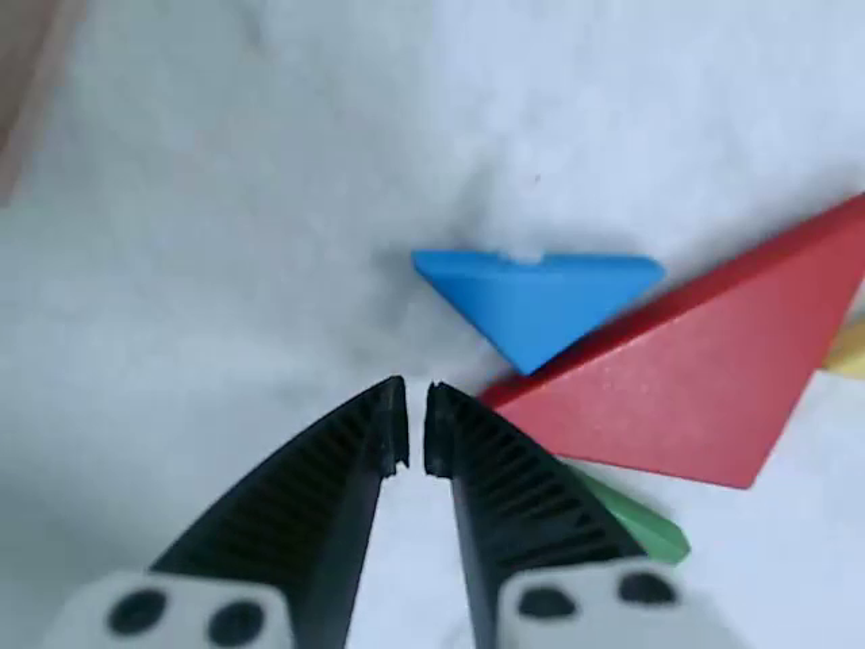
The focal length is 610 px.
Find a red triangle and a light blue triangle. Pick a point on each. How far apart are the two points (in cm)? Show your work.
Red triangle: at (689, 392), depth ≈ 12.5 cm
Light blue triangle: at (534, 298), depth ≈ 11.5 cm
Gap in the image plane ≈ 3.8 cm
Depth gap = 12.5 - 11.5 = 1.0 cm
Total distance = sqrt(gap in the image plane^2 + depth gap^2) = sqrt(3.8^2 + 1.0^2) = 3.9 cm
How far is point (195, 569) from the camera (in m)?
0.08
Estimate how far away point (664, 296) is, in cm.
12.5
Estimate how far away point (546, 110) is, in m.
0.11
